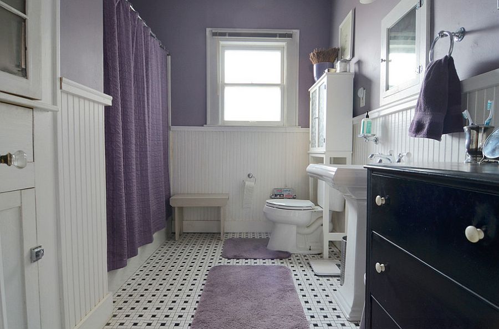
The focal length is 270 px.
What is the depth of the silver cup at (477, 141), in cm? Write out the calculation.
Edges: (476, 124), (476, 162)
True size ~ 13.2 cm
Apparent size = 162 - 124 = 38 px
Distance = focal length * true size / apparent size = 270 * 13.2 / 38 = 93.8 cm
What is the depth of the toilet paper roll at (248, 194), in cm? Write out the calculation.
Edges: (249, 180), (247, 208)
True size ~ 31.7 cm
Apparent size = sqrt((249 - 247)**2 + (208 - 180)**2) = 28 px
Distance = focal length * true size / apparent size = 270 * 31.7 / 28 = 305.7 cm
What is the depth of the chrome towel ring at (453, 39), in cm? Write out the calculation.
Edges: (429, 62), (464, 28)
True size ~ 21.4 cm
Apparent size = sqrt((464 - 429)**2 + (62 - 28)**2) = 49 px
Distance = focal length * true size / apparent size = 270 * 21.4 / 49 = 117.9 cm
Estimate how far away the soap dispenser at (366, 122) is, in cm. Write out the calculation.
Edges: (367, 111), (366, 135)
True size ~ 17.5 cm
Apparent size = sqrt((367 - 366)**2 + (135 - 111)**2) = 24 px
Distance = focal length * true size / apparent size = 270 * 17.5 / 24 = 196.9 cm
